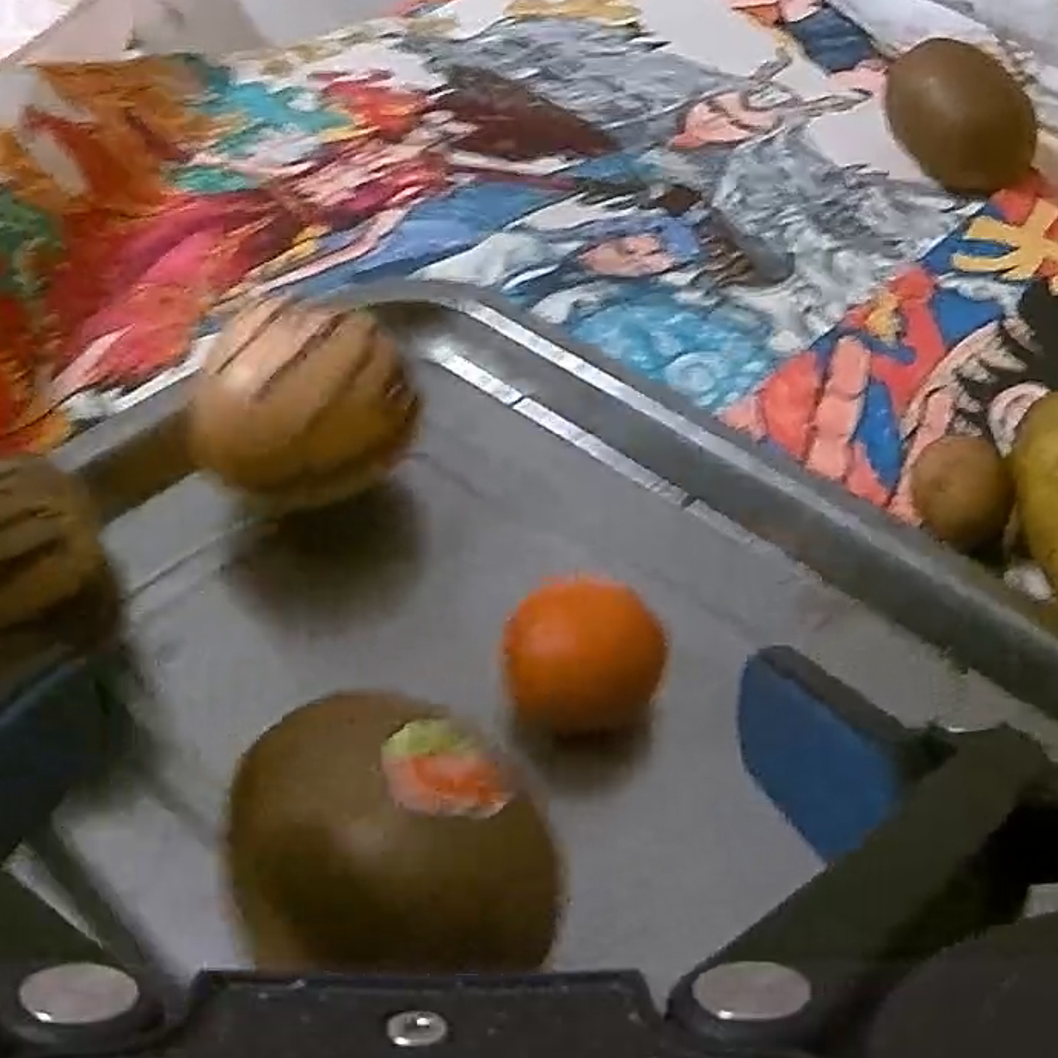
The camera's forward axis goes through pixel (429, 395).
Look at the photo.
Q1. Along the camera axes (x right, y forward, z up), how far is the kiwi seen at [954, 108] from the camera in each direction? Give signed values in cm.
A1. (19.3, 37.5, 10.0)

